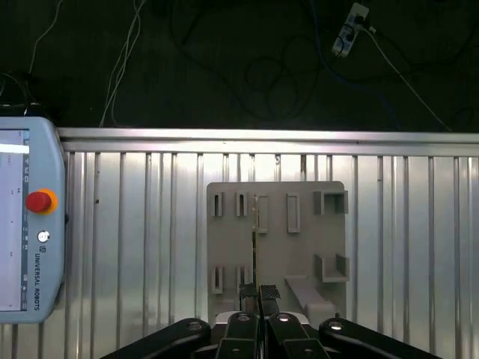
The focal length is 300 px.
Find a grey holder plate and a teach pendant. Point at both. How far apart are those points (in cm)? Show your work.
Grey holder plate: at (300, 240), depth: about 44.5 cm
Teach pendant: at (22, 224), depth: about 42.2 cm
Gap across the image: about 40.5 cm
Depth gap = 44.5 - 42.2 = 2.3 cm
Total distance = sqrt(gap across the image^2 + depth gap^2) = sqrt(40.5^2 + 2.3^2) = 40.6 cm
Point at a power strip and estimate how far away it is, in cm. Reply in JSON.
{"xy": [347, 30], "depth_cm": 128.3}
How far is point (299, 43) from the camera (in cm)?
130.2
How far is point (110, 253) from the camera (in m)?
0.452
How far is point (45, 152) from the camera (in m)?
0.422
